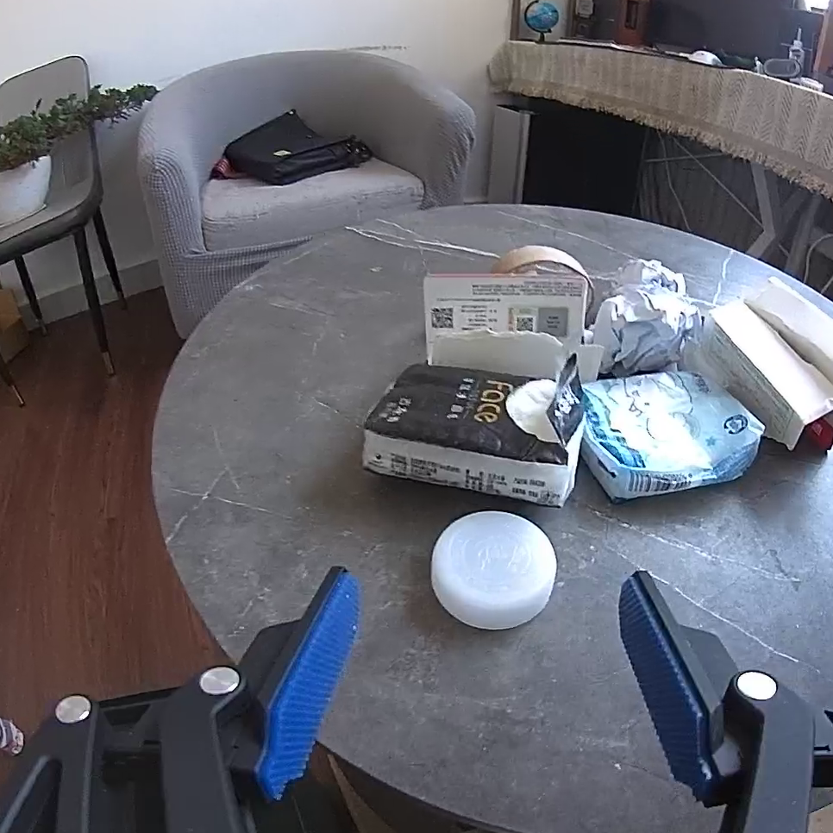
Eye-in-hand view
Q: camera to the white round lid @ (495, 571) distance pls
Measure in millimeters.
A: Somewhere near 159 mm.
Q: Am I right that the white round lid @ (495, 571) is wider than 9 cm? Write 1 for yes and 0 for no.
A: 0
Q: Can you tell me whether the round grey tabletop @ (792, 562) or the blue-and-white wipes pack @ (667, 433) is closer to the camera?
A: Looks like the round grey tabletop.
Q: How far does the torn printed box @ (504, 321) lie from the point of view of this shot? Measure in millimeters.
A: The depth is 243 mm.
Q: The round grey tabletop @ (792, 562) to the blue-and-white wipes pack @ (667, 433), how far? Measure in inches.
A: Close to 2.9 in.
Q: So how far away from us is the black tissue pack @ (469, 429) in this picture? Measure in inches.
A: It's about 7.0 in away.
